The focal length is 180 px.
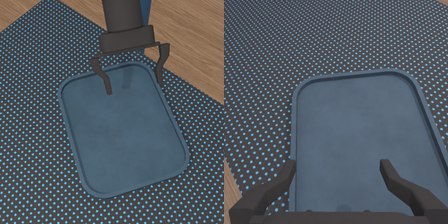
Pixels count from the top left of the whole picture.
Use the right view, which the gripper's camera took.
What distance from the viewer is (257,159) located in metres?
0.240

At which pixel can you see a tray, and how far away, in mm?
(363, 135), 248 mm

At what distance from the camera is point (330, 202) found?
0.209 m

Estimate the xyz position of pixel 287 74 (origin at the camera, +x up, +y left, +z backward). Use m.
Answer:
(0.066, 0.084, -0.313)

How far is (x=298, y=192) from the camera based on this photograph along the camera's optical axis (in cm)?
21.5

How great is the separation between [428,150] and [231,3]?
20.65 inches

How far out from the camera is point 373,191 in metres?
0.213

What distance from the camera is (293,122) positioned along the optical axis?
25.2 cm

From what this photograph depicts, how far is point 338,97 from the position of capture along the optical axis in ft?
0.920

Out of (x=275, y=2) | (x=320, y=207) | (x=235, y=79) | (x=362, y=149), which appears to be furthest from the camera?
(x=275, y=2)

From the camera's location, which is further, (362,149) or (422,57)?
(422,57)

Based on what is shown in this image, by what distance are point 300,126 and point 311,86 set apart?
2.86 inches

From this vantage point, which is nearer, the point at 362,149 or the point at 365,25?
the point at 362,149

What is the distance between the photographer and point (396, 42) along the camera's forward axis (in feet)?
1.116

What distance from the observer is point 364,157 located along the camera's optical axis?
23.3 cm

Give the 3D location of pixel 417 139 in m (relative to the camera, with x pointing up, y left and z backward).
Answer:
(-0.037, -0.108, -0.242)

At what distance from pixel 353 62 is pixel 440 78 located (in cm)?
14.4

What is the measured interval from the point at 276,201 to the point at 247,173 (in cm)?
5.3
